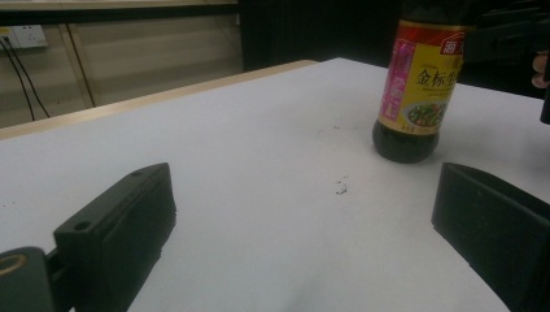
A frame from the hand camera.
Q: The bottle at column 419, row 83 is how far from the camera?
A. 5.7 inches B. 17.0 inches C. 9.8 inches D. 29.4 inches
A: C
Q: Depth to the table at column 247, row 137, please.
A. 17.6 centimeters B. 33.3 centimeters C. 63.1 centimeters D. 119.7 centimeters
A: B
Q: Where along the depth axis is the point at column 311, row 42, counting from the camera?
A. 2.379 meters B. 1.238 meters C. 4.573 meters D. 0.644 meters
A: B
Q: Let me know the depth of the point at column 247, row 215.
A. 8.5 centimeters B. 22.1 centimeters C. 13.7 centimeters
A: B
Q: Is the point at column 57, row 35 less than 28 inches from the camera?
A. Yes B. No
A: B
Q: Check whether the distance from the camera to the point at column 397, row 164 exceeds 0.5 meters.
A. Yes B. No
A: B
